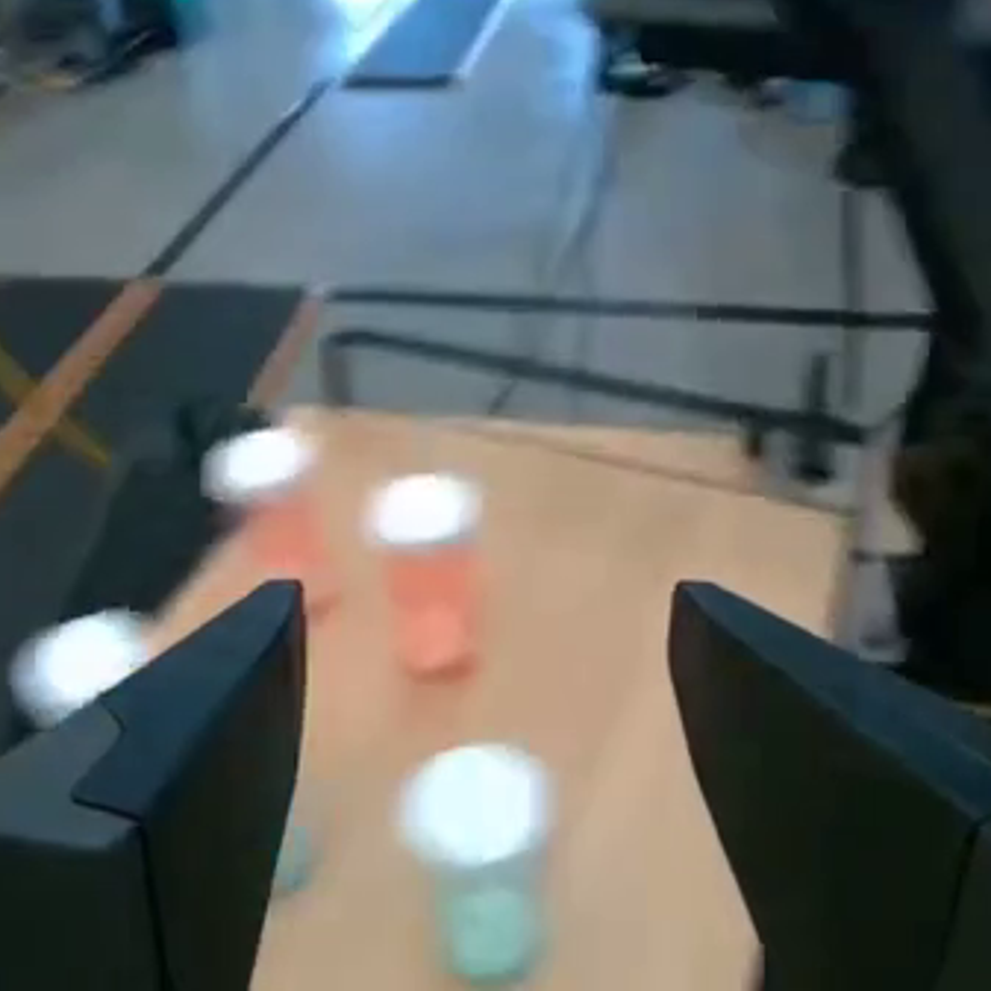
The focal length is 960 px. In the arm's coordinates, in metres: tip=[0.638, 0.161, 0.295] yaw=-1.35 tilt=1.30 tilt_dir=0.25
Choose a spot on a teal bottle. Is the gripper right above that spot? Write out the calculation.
Teal bottle: at (477, 863)
Going straight down, the gripper lands: below the image
Offset right in the image ≈ -0.004 m
Offset up in the image ≈ 0.023 m
Image right, in the arm's axes = (cos(yaw), sin(yaw)) = (cos(-1.35), sin(-1.35)) = (0.219, -0.976)
Image up, in the arm's axes = (-sin(yaw), cos(yaw)) = (0.976, 0.219)
Move = offset right · image right + offset up · image up = -0.004 · (0.219, -0.976) + 0.023 · (0.976, 0.219) = (0.022, 0.009) m
New position = tip + move = (0.638, 0.161) + (0.022, 0.009) = (0.660, 0.170) m
Distance to move = √(0.022² + 0.009²) = 0.024 m
Lined up (within 0.02 m)? 0.024 ≥ 0.02, so no
